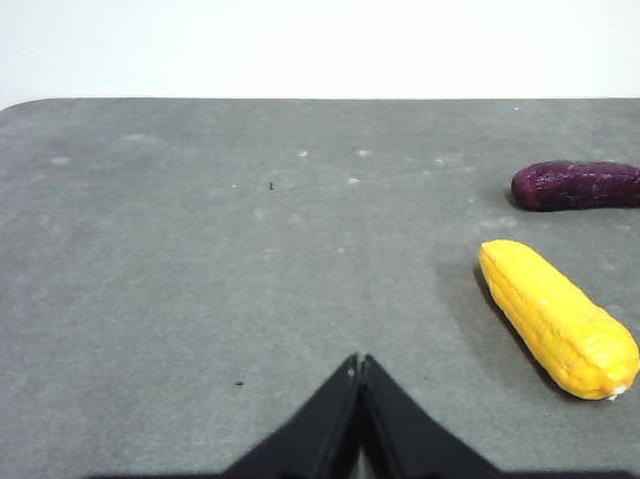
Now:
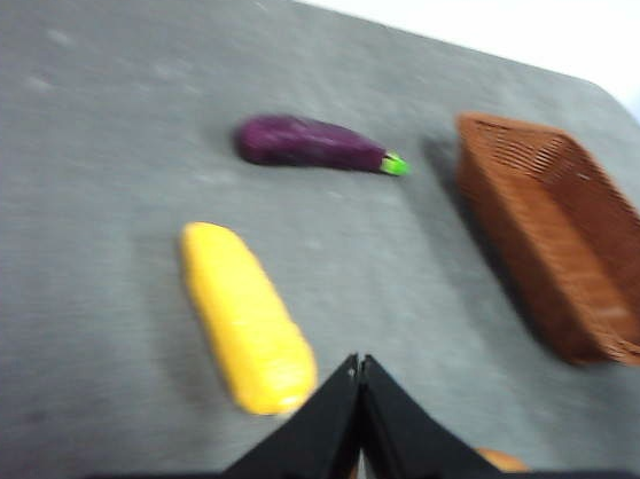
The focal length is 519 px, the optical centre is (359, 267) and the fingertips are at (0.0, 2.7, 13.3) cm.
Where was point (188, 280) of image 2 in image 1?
[489, 287]
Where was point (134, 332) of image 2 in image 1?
[445, 332]
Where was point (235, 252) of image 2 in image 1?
[531, 257]
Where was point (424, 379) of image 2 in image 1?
out of view
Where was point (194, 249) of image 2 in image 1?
[491, 258]
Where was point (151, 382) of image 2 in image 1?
[469, 369]
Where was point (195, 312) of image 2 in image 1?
[501, 315]
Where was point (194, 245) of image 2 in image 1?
[490, 256]
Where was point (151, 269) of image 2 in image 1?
[454, 287]
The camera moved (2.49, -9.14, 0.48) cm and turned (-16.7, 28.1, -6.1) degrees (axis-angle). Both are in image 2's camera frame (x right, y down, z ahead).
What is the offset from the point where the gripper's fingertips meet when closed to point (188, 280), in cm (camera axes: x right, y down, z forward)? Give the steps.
Same point in image 1: (489, 287)
Lens distortion: small
Without the rotation = (489, 287) rotated by (16.7, -28.1, 6.1) degrees = (233, 130)
Parallax in y = 130 - 280 = -150 px
Pixels from centre = 130 - 267 = -137 px
Depth = (focal length · move down - pixels from centre · move ahead) / parallax = (519 · (-9.14) - (-137) · 0.48) / (-150) = (-4743.66 - (-65.76)) / (-150) = -4677.9 / (-150) = 31.2 cm
Right of the camera = (x - centre x) · depth / focal length = (188 - 359) · 31.2 / 519 = -10.3 cm
Down from the camera = (y - centre y) · depth / focal length = (280 - 267) · 31.2 / 519 = 0.8 cm
Offset = (right, down, depth) - fingertips = (-10.3, 0.8, 31.2) - (0.0, 2.7, 13.3) = (-10.3, -1.9, 17.9) cm
Is that point where the fingertips would close? no
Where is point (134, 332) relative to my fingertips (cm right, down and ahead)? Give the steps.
Same point in image 1: (445, 332)
Lens distortion: small
Without the rotation = (445, 332) rotated by (16.7, -28.1, 6.1) degrees = (182, 171)
Parallax in y = 171 - 332 = -161 px
Pixels from centre = 171 - 267 = -96 px
Depth = (focal length · move down - pixels from centre · move ahead) / parallax = (519 · (-9.14) - (-96) · 0.48) / (-161) = (-4743.66 - (-46.08)) / (-161) = -4697.58 / (-161) = 29.2 cm
Right of the camera = (x - centre x) · depth / focal length = (134 - 359) · 29.2 / 519 = -12.7 cm
Down from the camera = (y - centre y) · depth / focal length = (332 - 267) · 29.2 / 519 = 3.7 cm
Offset = (right, down, depth) - fingertips = (-12.7, 3.7, 29.2) - (0.0, 2.7, 13.3) = (-12.7, 1.0, 15.9) cm
Is that point where the fingertips would close? no
